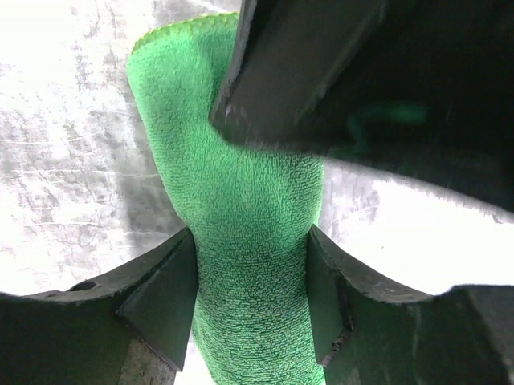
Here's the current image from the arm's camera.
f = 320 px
Q1. Quick one: the green towel at (241,201) nearer the lens than pixel (244,47)?
A1. No.

Q2. Quick one: pixel (200,12) nearer the lens than pixel (424,199)?
A2. Yes.

Q3. Quick one: pixel (15,349) nearer the lens than pixel (354,73)?
A3. Yes.

Q4. Quick one: pixel (43,328) nearer the lens than pixel (247,308)?
A4. Yes.

Q5. Please give distance of the green towel at (241,201) from pixel (43,328).
A5. 7.7 centimetres.

